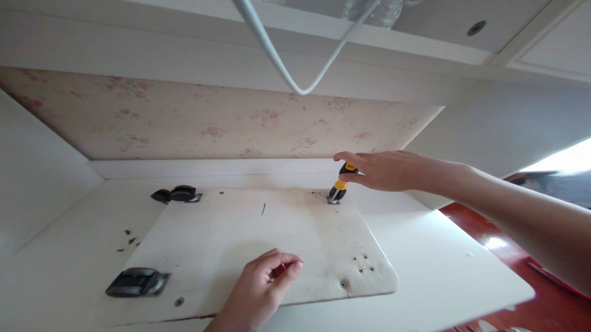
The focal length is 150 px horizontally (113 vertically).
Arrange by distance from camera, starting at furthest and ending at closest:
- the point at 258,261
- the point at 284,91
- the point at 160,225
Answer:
the point at 284,91
the point at 160,225
the point at 258,261

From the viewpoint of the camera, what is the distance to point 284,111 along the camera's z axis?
18.08 inches

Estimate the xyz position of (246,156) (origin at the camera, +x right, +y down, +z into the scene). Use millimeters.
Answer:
(-199, -48, 596)

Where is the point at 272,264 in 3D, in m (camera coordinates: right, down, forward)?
(-0.035, 0.197, 0.229)

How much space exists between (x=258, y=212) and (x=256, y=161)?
0.296 m

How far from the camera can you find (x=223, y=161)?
0.582 metres

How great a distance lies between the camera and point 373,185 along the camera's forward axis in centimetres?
22.5

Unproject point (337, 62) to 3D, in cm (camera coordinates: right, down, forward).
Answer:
(9.9, -32.2, 35.0)

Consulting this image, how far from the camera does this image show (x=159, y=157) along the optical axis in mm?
528

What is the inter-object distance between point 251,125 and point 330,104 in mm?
269

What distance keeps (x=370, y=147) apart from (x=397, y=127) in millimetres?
143

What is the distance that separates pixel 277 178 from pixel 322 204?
24.3cm

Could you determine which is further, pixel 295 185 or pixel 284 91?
pixel 295 185

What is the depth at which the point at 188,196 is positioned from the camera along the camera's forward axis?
35.8 centimetres

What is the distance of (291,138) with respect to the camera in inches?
21.99

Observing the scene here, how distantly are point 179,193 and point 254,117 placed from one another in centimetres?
34.1

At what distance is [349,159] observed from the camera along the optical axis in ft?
0.852

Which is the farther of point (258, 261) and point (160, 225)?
point (160, 225)

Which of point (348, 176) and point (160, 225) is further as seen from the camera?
point (160, 225)

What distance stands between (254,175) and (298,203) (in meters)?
0.251

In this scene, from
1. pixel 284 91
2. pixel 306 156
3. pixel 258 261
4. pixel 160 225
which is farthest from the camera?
pixel 306 156

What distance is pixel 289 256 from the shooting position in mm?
246

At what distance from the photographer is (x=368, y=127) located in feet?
1.955
